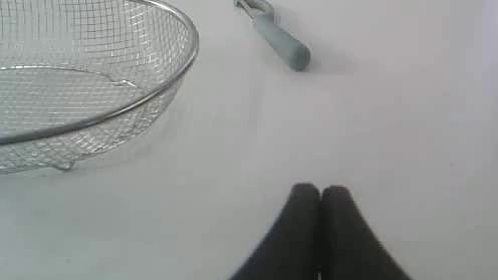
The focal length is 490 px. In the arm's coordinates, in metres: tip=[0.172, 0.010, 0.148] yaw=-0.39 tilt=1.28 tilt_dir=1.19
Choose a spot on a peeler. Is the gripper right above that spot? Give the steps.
Peeler: pixel (274, 31)
Going straight down, the gripper lands: below the image
Offset right in the image ≈ -0.047 m
Offset up in the image ≈ 0.348 m
Image right, in the arm's axes = (cos(yaw), sin(yaw)) = (cos(-0.39), sin(-0.39)) = (0.925, -0.380)
Image up, in the arm's axes = (-sin(yaw), cos(yaw)) = (0.380, 0.925)
Move = offset right * image right + offset up * image up = -0.047 * (0.925, -0.380) + 0.348 * (0.380, 0.925) = (0.089, 0.340) m
Goal = tip + move = (0.172, 0.010) + (0.089, 0.340) = (0.261, 0.350) m
Length of the move = sqrt(0.089^2 + 0.340^2) = 0.351 m
Lined up (within 0.02 m)? 0.351 >= 0.02, so no
